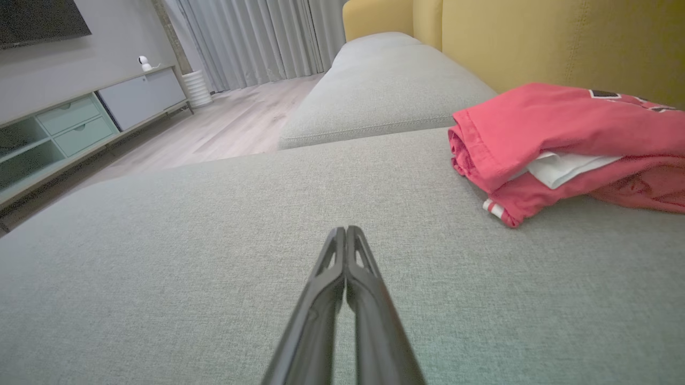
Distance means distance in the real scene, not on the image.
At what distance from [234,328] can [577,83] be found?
0.641m

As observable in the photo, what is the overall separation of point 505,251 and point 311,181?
210 mm

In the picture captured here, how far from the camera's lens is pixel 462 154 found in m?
0.264

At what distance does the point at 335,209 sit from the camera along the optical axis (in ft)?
0.860

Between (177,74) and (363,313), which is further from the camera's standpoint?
(177,74)

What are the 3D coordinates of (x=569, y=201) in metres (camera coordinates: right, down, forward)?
(0.194, -0.010, 0.220)

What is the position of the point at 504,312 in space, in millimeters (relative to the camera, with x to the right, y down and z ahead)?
(100, 61, 160)

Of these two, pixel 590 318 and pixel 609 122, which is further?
pixel 609 122

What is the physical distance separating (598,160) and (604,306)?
10.9cm

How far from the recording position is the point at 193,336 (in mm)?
188

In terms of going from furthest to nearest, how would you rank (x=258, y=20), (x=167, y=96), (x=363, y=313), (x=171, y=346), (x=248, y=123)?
(x=258, y=20)
(x=167, y=96)
(x=248, y=123)
(x=171, y=346)
(x=363, y=313)

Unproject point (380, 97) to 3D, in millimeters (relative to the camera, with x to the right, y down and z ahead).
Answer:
(92, -284, 639)

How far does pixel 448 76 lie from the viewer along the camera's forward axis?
693mm

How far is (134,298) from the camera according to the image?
22.5cm

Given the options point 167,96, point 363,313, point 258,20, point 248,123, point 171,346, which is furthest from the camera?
point 258,20

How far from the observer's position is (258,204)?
0.298 m

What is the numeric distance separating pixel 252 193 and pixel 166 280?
0.130m

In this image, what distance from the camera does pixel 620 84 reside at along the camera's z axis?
431mm

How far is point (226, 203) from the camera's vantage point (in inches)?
12.39

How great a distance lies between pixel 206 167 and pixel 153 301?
286 millimetres

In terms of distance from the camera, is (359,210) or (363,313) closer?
(363,313)

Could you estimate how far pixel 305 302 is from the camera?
0.070 meters

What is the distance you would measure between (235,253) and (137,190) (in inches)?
11.85
